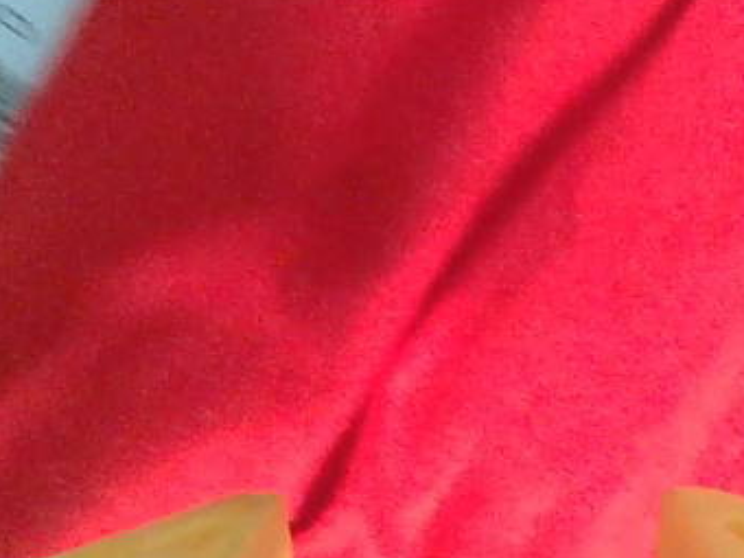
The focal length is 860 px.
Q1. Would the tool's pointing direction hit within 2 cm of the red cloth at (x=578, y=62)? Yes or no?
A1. no

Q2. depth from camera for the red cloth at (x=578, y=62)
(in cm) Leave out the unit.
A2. 14.3

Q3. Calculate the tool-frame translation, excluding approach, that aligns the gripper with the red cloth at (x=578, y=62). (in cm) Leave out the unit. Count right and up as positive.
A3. (1.8, 3.3)

